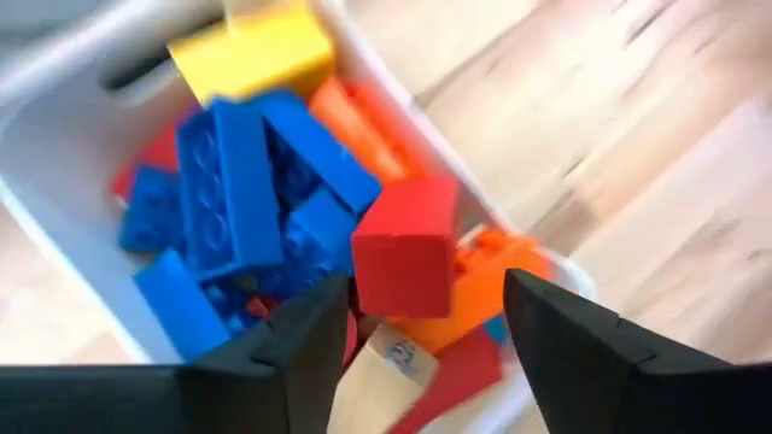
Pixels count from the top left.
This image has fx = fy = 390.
Operator: Measure how far the blue block near (229, 198) is from the gripper's fingertips. I need it in centimeters. Leave out the unit.
Robot: 7.5
Operator: The blue brick near (322, 158): lateral and vertical shift needed to align the TCP, in centimeters? Leave out the unit. Positive means right and up.
Robot: [-3.8, +2.5]
Operator: Relative to the gripper, where exactly is the red block near (403, 239): left/right, above/below, ahead/behind, in centimeters? Leave out the unit. Positive means right and up and forward.
Robot: [-0.6, +0.8, +1.6]
Operator: What's the remaining forward stroke to the blue brick near (322, 158), in centimeters? Leave out the unit.
Robot: 6.3
